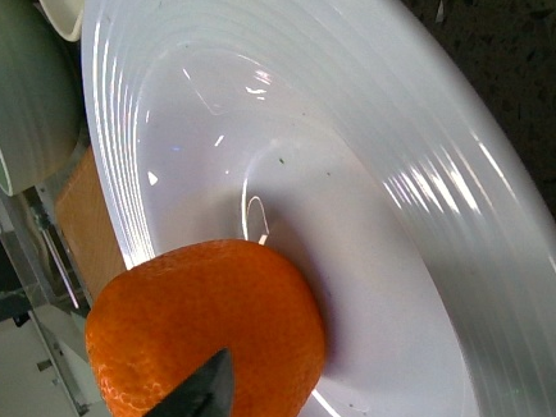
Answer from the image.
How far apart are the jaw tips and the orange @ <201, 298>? 66mm
